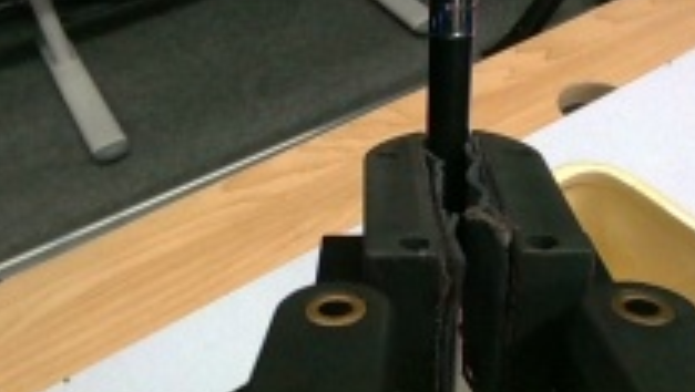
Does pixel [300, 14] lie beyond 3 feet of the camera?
yes

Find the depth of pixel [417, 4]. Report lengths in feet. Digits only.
5.4

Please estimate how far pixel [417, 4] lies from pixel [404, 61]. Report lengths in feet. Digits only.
0.6

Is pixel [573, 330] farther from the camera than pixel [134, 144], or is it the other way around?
pixel [134, 144]

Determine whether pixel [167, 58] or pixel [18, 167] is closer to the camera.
pixel [18, 167]

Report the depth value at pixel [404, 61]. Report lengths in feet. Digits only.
5.2

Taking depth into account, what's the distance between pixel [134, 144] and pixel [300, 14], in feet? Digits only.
1.8

